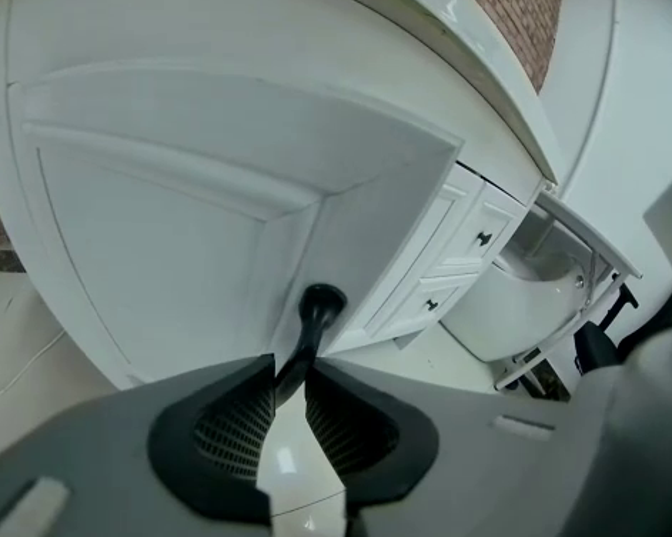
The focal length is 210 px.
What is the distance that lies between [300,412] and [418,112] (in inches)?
27.42

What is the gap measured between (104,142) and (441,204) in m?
0.41

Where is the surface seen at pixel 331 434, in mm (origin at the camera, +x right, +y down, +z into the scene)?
(1, 77, 88)

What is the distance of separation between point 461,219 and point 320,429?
40.0cm

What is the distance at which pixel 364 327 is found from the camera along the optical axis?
52.7 centimetres

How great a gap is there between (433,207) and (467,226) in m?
0.14

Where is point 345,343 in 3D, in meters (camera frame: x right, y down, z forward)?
(0.029, 0.190, 0.542)

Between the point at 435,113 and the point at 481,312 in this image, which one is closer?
the point at 435,113

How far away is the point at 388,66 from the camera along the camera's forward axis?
149 mm

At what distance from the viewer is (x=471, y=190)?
12.96 inches

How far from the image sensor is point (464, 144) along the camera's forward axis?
25.3 cm

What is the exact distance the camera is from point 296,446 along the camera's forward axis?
0.48m

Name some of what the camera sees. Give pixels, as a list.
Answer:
- white cabinet door [191, 227]
- black door handle [318, 307]

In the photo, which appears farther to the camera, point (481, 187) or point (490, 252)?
point (490, 252)

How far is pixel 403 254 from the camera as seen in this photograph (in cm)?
37.3

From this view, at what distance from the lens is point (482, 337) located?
941 mm

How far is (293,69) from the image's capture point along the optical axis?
4.87 inches

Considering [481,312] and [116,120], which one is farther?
[481,312]
